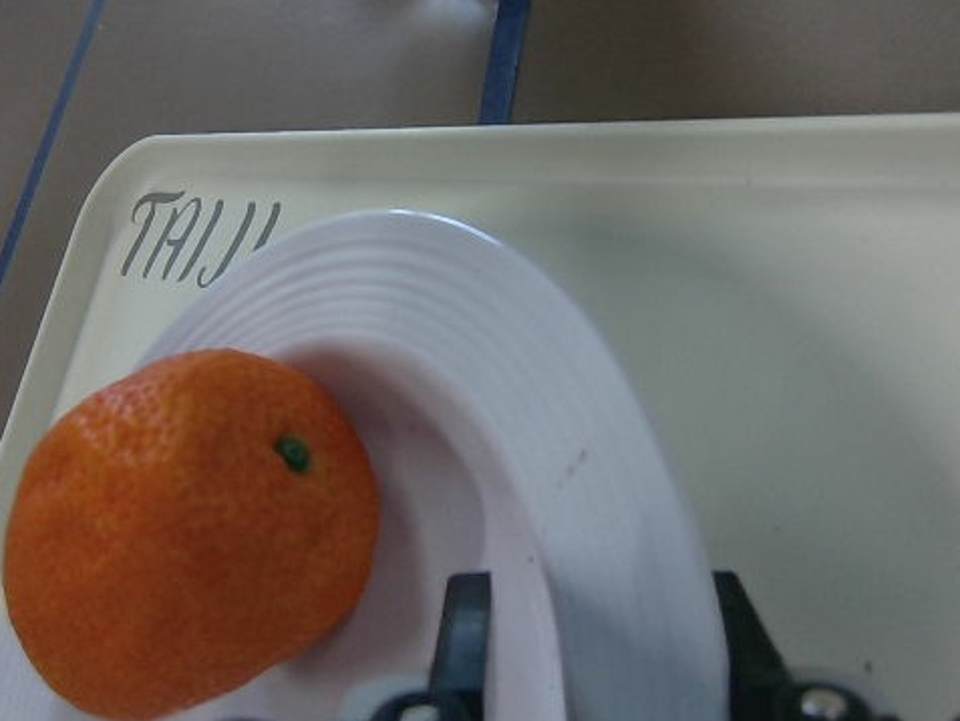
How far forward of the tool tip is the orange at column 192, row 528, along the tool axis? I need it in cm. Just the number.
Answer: 1.3
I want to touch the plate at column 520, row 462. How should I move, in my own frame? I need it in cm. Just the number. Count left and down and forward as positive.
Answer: +1.2, -3.2, -0.5
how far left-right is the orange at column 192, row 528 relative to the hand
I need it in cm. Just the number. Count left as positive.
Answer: +7.3
